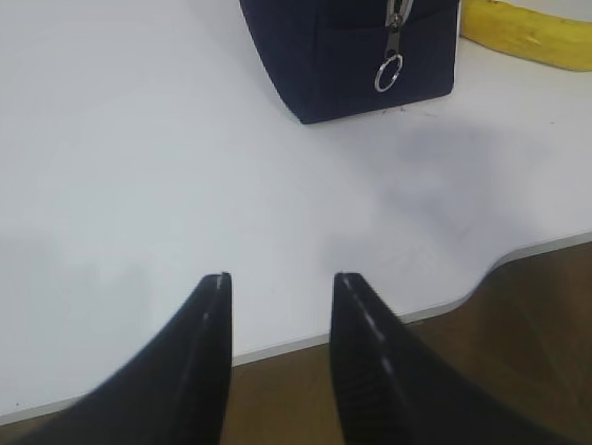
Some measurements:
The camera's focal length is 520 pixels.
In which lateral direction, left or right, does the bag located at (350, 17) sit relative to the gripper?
Confirmed: right.
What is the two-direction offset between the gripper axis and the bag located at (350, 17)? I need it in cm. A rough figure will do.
It's 5 cm to the right and 5 cm up in the gripper's frame.
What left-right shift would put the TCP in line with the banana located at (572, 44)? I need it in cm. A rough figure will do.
Just about 25 cm to the right.
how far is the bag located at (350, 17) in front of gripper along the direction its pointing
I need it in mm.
That'd be 272 mm.
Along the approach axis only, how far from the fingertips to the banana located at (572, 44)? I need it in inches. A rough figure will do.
14 in ahead.
